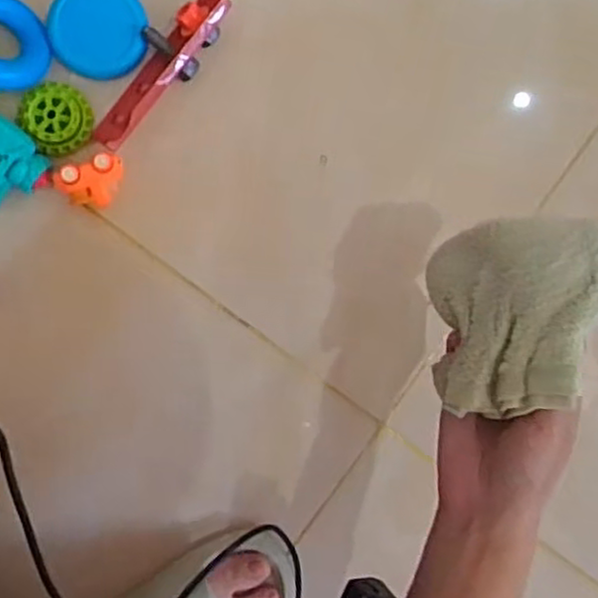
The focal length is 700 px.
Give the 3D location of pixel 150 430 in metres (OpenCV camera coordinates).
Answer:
(-0.123, 0.108, 0.587)

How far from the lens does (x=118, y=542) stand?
0.577m

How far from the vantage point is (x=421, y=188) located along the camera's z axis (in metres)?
0.580

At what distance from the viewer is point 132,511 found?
58.2 centimetres

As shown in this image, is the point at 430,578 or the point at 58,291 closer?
the point at 430,578

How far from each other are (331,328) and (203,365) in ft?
0.368

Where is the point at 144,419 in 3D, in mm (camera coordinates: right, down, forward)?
(-128, 100, 587)

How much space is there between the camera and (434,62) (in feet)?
1.942

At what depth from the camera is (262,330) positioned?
0.606m

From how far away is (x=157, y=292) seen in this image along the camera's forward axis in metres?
0.579

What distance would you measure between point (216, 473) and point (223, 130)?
28.8 cm

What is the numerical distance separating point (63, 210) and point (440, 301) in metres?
0.318

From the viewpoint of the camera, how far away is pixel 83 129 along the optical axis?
0.554m

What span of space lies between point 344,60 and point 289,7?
0.065 m

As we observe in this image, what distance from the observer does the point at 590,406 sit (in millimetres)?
1111

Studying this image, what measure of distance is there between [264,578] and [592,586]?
0.322 meters

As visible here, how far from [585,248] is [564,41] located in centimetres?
35.6

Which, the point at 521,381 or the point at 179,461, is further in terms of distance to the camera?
the point at 179,461

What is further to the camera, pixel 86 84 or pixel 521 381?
pixel 86 84

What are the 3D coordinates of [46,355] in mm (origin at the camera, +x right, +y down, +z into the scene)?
(-208, 47, 582)

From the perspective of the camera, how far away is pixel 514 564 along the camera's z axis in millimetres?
397
